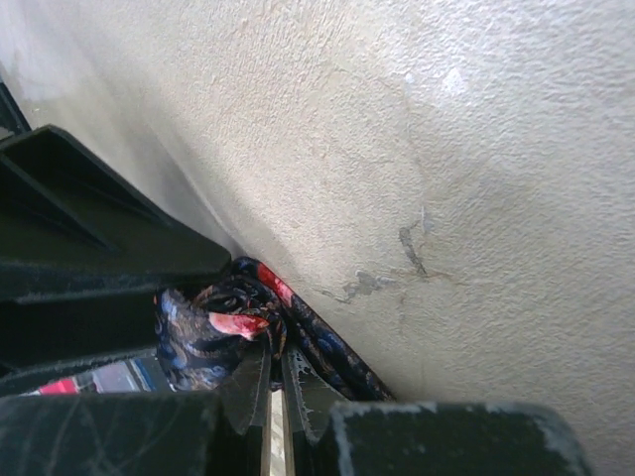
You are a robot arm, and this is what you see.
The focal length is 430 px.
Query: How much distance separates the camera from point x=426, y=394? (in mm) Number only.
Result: 110
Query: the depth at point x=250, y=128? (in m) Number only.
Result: 0.124
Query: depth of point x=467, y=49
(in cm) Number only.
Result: 7.0
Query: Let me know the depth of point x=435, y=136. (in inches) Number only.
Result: 3.2
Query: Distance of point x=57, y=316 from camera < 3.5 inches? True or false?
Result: False.
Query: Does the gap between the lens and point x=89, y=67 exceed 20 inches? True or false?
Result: False.
